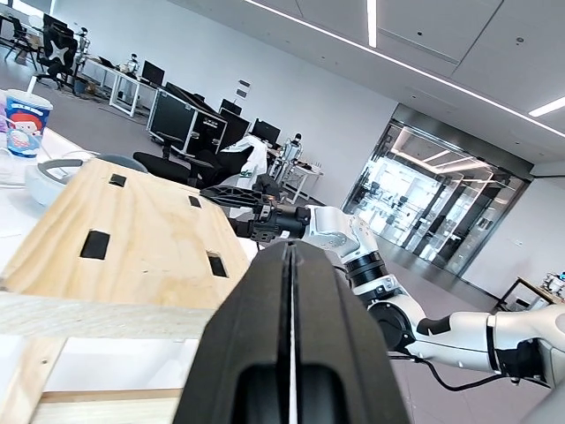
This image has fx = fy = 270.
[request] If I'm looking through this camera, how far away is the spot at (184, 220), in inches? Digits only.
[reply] 10.5
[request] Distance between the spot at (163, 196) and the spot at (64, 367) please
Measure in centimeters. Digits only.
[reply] 23.4
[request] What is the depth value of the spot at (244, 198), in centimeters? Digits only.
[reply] 37.5
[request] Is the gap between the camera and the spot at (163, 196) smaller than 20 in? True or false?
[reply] true
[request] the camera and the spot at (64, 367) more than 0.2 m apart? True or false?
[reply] true
